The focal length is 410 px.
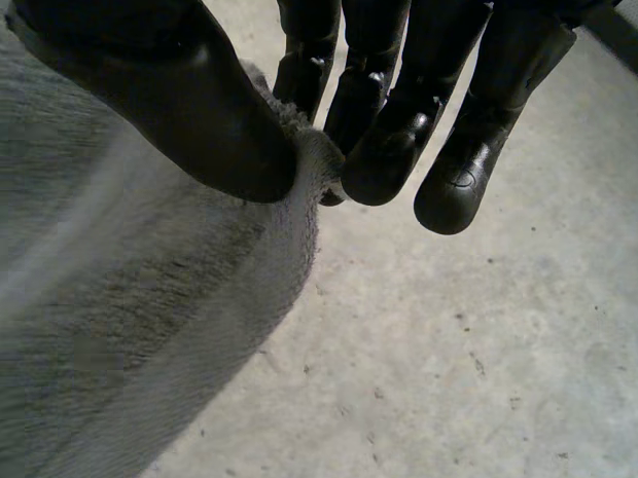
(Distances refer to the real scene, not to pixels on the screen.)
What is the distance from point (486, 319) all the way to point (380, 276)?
0.189 metres

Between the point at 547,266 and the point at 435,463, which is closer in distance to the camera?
the point at 435,463

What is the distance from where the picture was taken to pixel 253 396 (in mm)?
504

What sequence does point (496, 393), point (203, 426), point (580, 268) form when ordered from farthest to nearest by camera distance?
1. point (580, 268)
2. point (496, 393)
3. point (203, 426)

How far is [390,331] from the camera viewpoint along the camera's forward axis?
1.946 feet

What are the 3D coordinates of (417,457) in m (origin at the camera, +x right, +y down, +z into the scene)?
(0.127, 0.283, 0.522)

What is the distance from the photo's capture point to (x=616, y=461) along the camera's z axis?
23.59 inches

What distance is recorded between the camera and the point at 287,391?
20.35 inches

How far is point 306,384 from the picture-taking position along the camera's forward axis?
1.726ft

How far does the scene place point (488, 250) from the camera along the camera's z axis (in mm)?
718

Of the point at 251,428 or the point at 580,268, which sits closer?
the point at 251,428

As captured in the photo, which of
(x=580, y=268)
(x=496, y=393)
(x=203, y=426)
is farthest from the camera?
(x=580, y=268)

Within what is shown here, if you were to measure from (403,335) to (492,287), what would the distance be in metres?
0.199

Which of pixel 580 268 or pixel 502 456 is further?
pixel 580 268

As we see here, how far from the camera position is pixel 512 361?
62.9cm

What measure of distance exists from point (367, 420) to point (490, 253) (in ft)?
1.218

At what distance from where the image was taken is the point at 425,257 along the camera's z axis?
672mm

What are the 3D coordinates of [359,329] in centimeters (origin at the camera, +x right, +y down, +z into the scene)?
(5.8, 12.9, 58.2)

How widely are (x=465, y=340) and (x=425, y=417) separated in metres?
0.139

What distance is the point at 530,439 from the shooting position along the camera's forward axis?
0.578 metres

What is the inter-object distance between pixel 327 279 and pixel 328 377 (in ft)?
0.463

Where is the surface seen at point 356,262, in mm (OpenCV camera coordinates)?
(58, 37, 632)

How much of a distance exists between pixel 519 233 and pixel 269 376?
53.3cm
